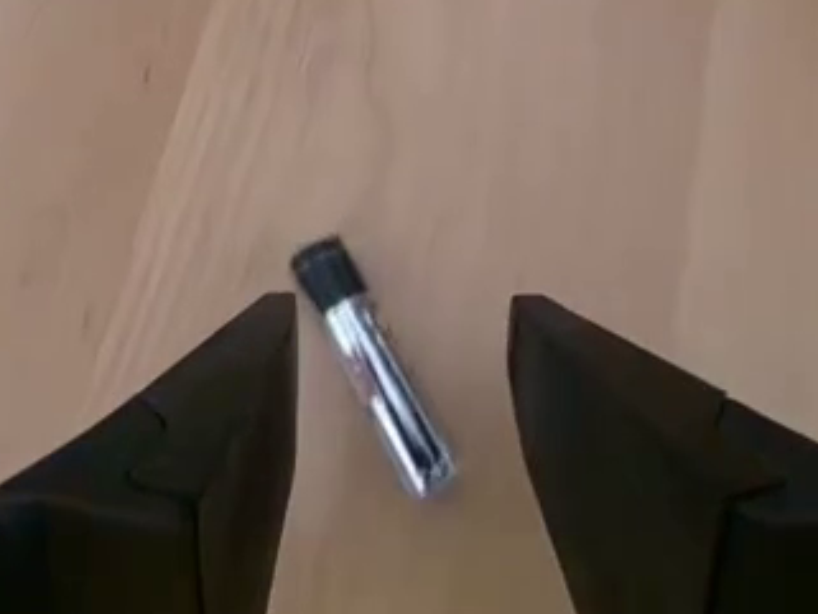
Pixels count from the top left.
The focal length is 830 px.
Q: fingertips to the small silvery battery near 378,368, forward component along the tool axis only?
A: Approx. 19 millimeters
